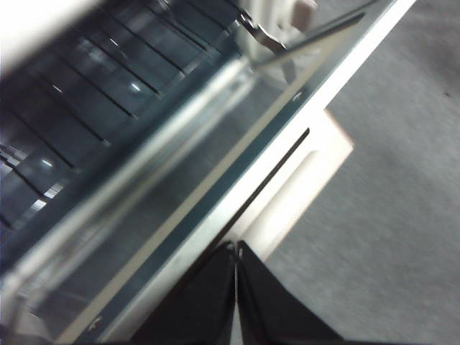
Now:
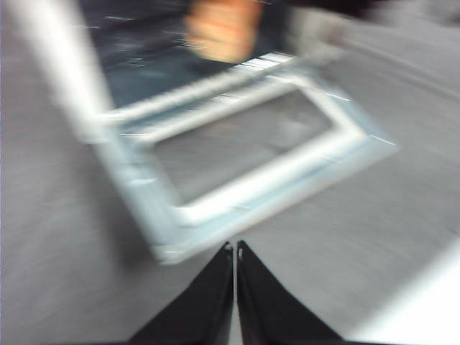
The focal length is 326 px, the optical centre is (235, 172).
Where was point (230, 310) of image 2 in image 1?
on the gripper
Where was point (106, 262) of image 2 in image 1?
out of view
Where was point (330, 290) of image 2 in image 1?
out of view
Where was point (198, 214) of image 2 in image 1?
out of view
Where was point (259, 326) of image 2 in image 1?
on the gripper
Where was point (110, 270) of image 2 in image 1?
out of view
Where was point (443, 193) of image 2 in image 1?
out of view
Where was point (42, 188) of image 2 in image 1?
out of view
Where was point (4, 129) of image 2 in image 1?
out of view
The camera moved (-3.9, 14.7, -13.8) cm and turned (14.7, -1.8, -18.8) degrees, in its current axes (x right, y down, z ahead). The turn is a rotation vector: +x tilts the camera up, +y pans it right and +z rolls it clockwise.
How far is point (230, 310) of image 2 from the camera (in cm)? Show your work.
Match in image 1: it moves with the camera, so can't triangulate
Depth by eye ≈ 10.4 cm
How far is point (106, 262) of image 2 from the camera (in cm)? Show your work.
Match in image 1: out of view, so can't triangulate
Depth by eye ≈ 30.9 cm
